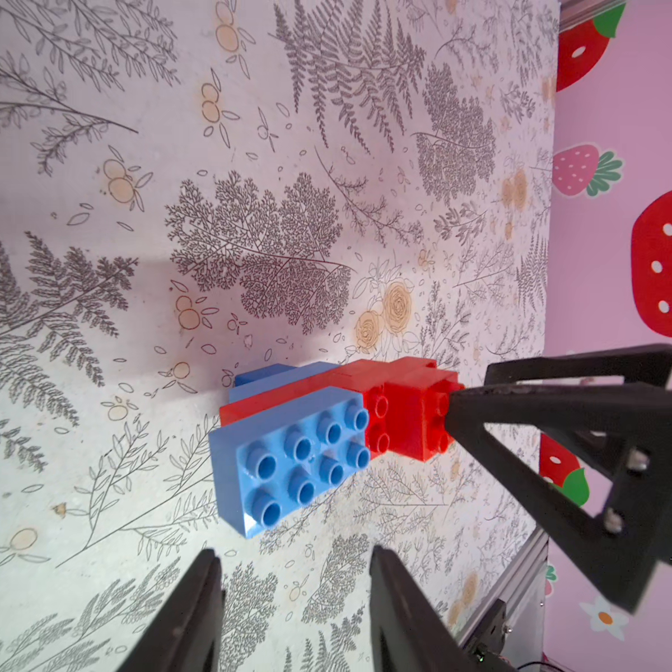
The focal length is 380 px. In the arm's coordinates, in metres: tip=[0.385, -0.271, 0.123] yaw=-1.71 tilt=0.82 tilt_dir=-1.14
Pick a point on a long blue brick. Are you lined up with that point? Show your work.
Long blue brick: at (295, 466)
Where the gripper would land if lowered straight down: (225, 509)
Gap right in the picture ≈ 0.026 m
Gap up in the picture ≈ 0.009 m
Picture right, in the arm's axes = (cos(yaw), sin(yaw)) = (cos(-1.71), sin(-1.71)) = (-0.139, -0.990)
Picture up, in the arm's axes = (-sin(yaw), cos(yaw)) = (0.990, -0.139)
Move = gap right * picture right + gap up * picture up = 0.026 * (-0.139, -0.990) + 0.009 * (0.990, -0.139) = (0.005, -0.027) m
New position = tip + move = (0.385, -0.271) + (0.005, -0.027) = (0.390, -0.298) m
Distance to move = sqrt(0.005^2 + (-0.027)^2) = 0.027 m
Lined up (within 0.02 m)? 0.027 >= 0.02, so no
